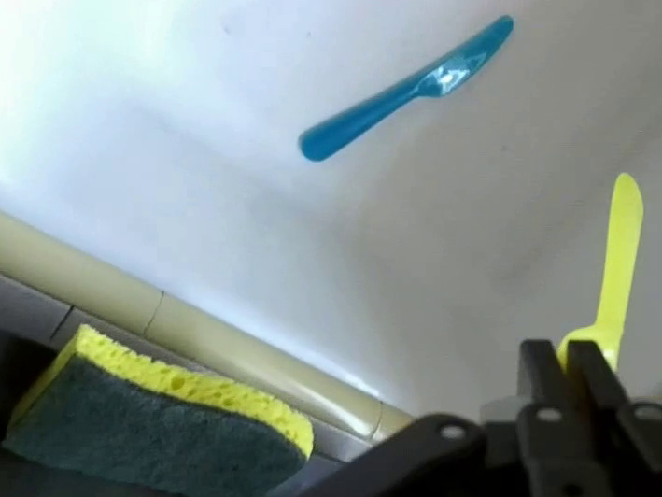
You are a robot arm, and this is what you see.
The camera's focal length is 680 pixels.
From one end to the other, the yellow-grey sponge is roughly 4.6 inches.
Looking at the basin and the yellow-grey sponge, what sits nearer the lens is the yellow-grey sponge.
The camera sees the blue plastic knife at a depth of 19.2 inches.
